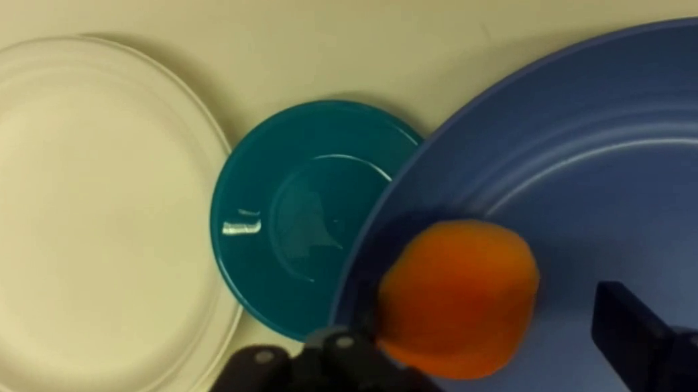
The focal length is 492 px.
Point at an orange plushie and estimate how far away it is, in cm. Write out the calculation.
Pixel: (464, 296)
Edge pixels: (380, 279), (531, 316)
Size in the image = √((531 - 380)² + (316 - 279)²) = 155 px
Actual size ≈ 5.0 cm
Depth = focal length · actual size / size in the image = 492 · 5.0 / 155 = 15.9 cm
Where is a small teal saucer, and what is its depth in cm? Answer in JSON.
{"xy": [296, 221], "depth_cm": 20.4}
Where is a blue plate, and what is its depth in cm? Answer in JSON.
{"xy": [685, 201], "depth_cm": 18.8}
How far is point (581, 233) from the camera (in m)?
0.194
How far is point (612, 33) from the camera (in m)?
0.146
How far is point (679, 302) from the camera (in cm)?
19.0
